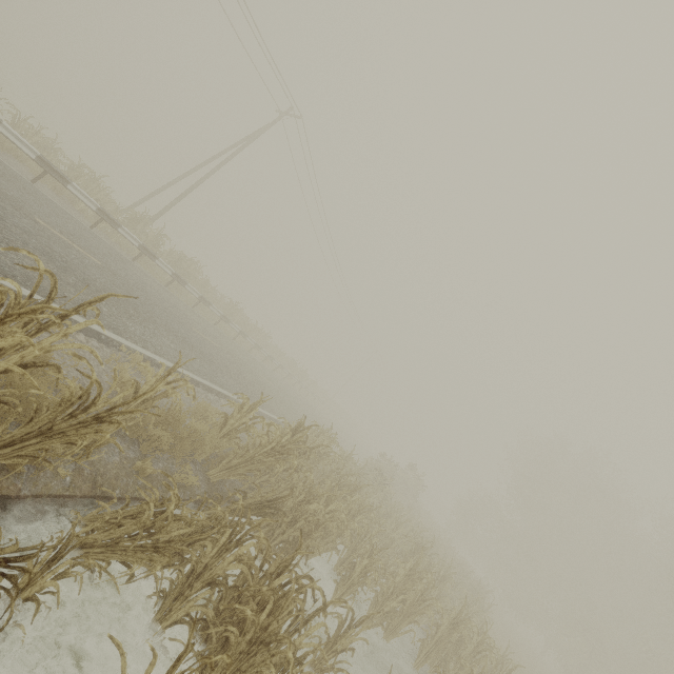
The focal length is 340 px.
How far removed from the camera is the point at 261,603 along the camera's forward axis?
3518mm

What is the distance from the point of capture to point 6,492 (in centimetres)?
325

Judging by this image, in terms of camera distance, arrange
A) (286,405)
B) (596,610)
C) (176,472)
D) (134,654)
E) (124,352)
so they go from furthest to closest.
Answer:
(596,610), (286,405), (124,352), (176,472), (134,654)

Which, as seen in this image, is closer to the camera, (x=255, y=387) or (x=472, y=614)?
(x=472, y=614)

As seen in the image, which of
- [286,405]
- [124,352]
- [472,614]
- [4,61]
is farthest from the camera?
[4,61]

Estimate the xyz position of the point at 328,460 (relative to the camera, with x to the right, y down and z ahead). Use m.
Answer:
(-0.26, 3.54, 9.65)

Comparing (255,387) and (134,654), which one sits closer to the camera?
(134,654)

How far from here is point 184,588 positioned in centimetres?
395

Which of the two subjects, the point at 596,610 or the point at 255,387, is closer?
the point at 255,387

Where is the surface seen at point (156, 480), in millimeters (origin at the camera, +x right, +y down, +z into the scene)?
(-2713, 2159, 5062)

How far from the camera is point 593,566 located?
91.4 ft

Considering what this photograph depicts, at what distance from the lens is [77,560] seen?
11.0ft

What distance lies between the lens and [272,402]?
15516 mm

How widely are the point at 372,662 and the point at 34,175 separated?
17.3m

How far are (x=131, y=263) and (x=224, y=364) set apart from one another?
17.2 feet

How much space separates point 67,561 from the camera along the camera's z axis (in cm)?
276

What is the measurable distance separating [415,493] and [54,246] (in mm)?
26103

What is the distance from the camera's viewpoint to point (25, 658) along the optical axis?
2963 millimetres

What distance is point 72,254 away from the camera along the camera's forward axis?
8078 millimetres
